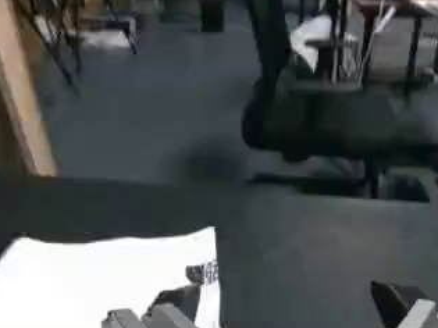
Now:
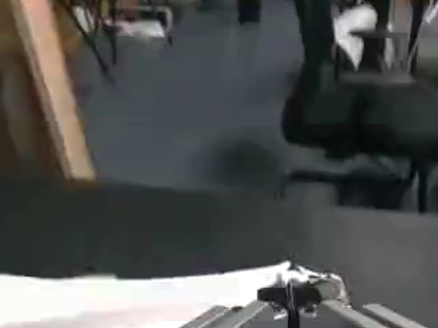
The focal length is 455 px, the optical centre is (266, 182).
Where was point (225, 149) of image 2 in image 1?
[190, 155]
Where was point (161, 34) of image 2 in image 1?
[125, 43]
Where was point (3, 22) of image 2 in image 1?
out of view
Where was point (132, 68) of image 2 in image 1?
[96, 78]
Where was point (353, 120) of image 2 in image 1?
[308, 124]
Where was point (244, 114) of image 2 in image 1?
[208, 121]
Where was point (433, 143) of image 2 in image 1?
[382, 145]
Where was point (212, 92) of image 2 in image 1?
[176, 100]
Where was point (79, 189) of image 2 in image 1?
[49, 184]
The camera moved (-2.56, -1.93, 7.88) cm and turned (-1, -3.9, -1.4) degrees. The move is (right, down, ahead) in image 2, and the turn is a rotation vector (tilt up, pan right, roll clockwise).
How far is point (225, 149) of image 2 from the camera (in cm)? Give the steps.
Match in image 1: (190, 155)
Lens distortion: small
Without the rotation = (190, 155) rotated by (1, 3.9, 1.4) degrees = (222, 146)
Disparity in x = 222 − 225 = -3 px, too small to triangulate
Depth ≈ 239.4 cm
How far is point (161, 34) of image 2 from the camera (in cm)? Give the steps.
Match in image 1: (125, 43)
Lens distortion: small
Without the rotation = (125, 43) rotated by (1, 3.9, 1.4) degrees = (161, 34)
Disparity in x = 161 − 161 = 0 px, too small to triangulate
Depth ≈ 429.0 cm
